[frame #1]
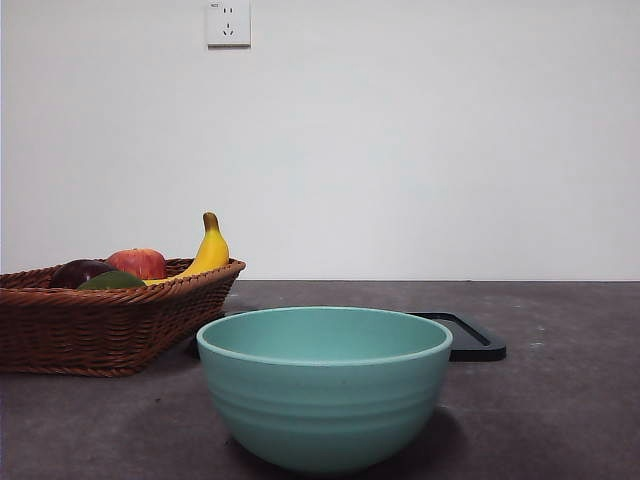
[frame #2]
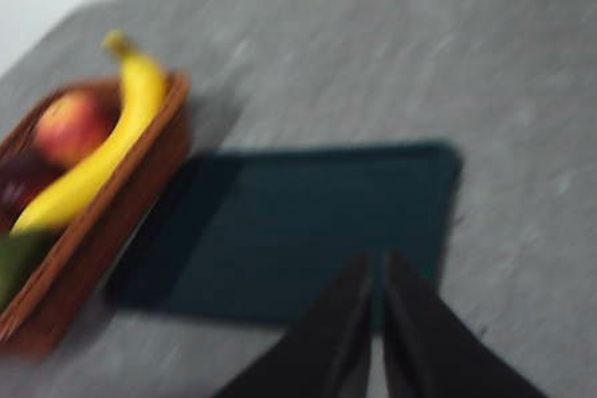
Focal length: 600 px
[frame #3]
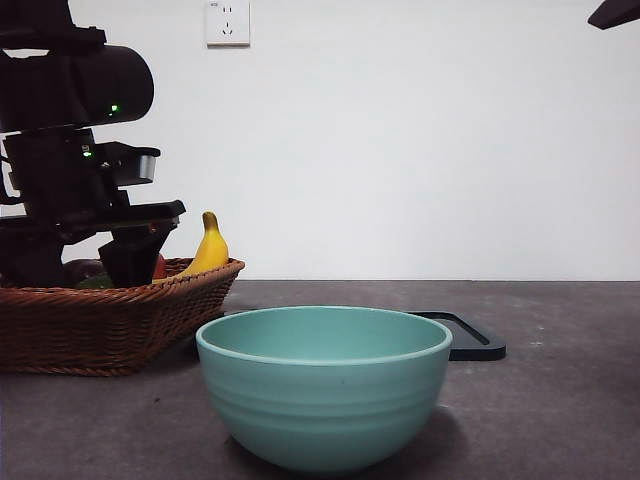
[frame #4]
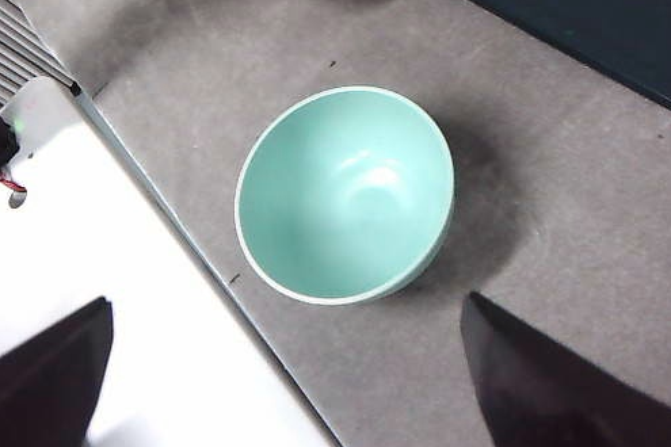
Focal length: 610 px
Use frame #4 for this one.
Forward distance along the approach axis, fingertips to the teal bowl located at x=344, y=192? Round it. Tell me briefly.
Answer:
The teal bowl located at x=344, y=192: 24 cm.
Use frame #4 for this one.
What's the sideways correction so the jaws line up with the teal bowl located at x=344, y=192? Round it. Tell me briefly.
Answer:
3 cm to the right.
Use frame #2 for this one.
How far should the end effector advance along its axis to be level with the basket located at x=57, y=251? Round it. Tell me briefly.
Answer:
I'd say 27 cm.
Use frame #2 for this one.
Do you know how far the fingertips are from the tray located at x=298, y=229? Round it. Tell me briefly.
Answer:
My estimate: 34 cm.
